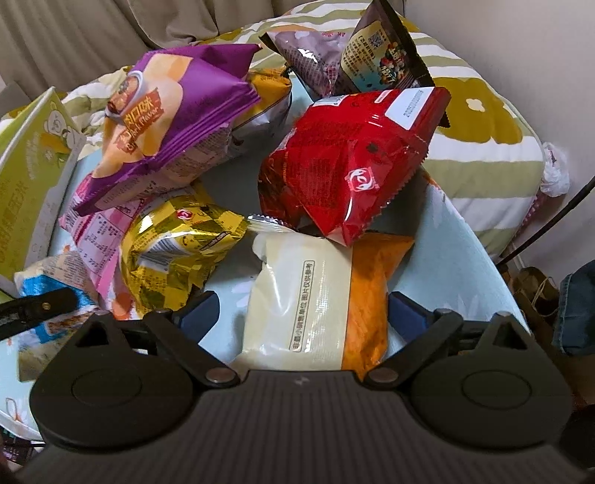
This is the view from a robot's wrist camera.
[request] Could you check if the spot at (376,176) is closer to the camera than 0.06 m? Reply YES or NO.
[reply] NO
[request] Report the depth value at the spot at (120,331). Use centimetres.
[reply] Approximately 6.8 cm.
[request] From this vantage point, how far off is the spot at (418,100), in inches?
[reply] Somewhere near 5.1 in.
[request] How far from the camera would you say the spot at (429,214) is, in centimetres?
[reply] It's about 14.7 cm away.
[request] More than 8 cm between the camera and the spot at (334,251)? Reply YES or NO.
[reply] YES
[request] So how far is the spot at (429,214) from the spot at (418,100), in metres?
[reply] roughly 0.065 m
